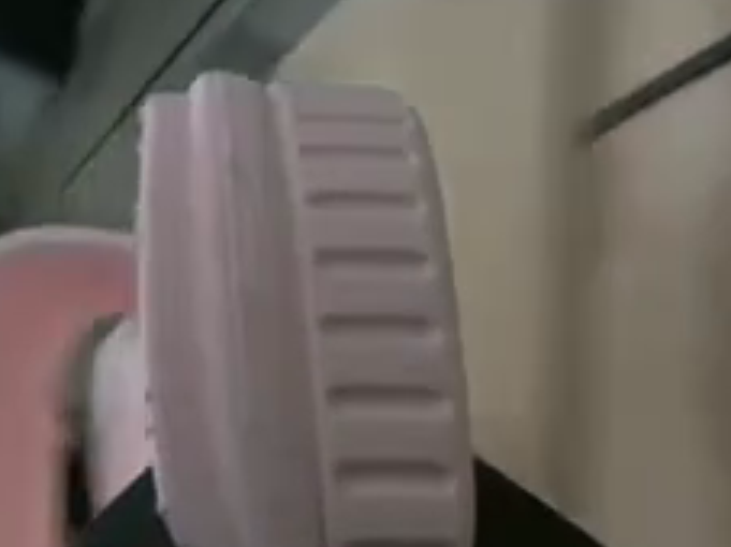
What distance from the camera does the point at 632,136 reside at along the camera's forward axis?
50.6 cm

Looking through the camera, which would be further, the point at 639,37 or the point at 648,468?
the point at 639,37

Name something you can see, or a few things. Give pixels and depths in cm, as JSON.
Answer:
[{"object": "slide", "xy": [310, 468], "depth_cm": 7.4}]

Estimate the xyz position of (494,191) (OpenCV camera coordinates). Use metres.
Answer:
(0.036, -0.024, 0.314)

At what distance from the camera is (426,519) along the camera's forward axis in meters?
0.073

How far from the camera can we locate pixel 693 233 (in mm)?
456

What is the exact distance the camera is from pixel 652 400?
444 mm

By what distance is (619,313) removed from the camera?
1.562ft

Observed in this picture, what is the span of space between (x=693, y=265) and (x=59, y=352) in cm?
33.4

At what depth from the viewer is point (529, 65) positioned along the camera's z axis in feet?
1.051

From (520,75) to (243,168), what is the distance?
25.0cm

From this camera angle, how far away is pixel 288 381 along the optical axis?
7.6 centimetres

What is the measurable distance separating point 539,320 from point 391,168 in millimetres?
198

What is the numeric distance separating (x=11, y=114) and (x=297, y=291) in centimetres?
515.5

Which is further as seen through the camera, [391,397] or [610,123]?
[610,123]

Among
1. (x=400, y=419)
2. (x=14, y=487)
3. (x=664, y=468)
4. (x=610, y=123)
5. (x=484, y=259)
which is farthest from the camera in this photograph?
(x=610, y=123)

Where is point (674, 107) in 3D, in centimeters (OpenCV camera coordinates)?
(13.5, -7.4, 48.9)

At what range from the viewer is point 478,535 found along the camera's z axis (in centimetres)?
7.9
